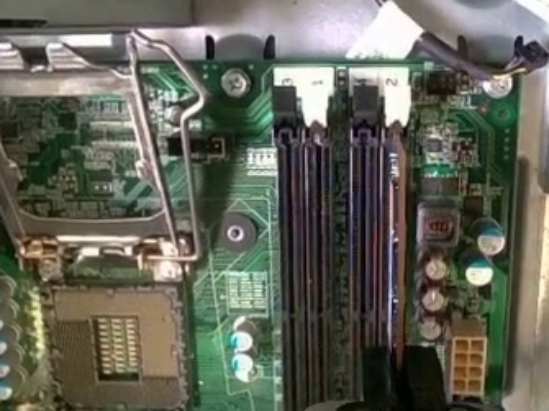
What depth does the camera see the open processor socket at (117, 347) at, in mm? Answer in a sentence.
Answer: The estimated depth of the open processor socket at (117, 347) from the camera is 198 millimeters.
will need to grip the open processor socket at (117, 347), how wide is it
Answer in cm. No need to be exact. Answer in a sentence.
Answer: In reality, the open processor socket at (117, 347) is 4 centimeters wide.
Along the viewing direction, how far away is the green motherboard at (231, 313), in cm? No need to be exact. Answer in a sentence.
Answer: The green motherboard at (231, 313) is at a depth of 20 centimeters.
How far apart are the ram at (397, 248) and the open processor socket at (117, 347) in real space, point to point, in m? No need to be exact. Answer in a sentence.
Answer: The vector from the ram at (397, 248) to the open processor socket at (117, 347) has a length of 0.09 meters.
